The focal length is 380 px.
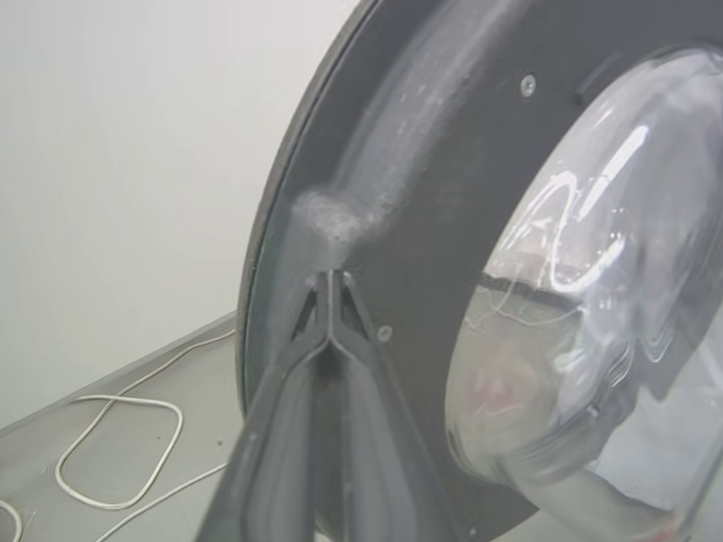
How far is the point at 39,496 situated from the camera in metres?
0.637

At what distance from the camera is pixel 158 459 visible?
700mm

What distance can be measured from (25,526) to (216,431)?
13.35 inches

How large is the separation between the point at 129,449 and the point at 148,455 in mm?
50

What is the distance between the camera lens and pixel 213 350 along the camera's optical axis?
0.979 metres

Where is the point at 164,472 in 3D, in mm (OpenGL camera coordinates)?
(-360, -369, -673)

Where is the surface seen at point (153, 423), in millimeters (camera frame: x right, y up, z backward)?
(-440, -323, -776)

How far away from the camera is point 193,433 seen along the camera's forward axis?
29.56 inches

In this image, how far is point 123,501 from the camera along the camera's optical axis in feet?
2.054

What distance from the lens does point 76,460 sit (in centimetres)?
69.9

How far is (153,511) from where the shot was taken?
61.1cm

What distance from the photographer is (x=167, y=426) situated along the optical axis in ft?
2.519

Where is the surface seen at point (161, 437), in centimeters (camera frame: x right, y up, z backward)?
(-40.4, -33.7, -74.1)

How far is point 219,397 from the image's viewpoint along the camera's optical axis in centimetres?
83.2
